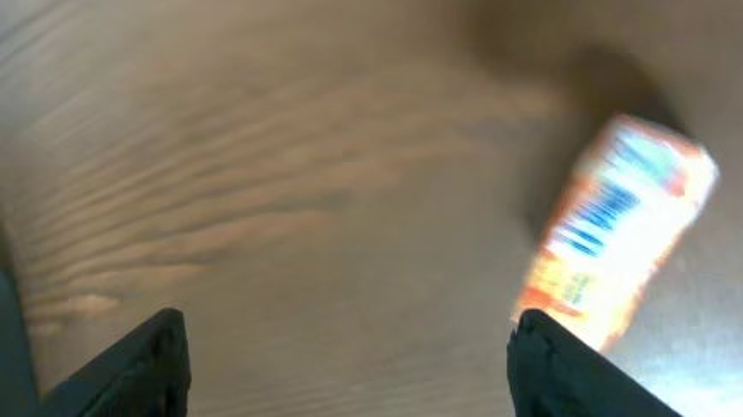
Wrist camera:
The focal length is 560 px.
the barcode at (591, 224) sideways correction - right 3 in
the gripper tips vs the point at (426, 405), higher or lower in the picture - higher
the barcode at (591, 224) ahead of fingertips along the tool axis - 3 in
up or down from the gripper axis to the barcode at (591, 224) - down
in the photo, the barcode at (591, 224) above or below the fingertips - above
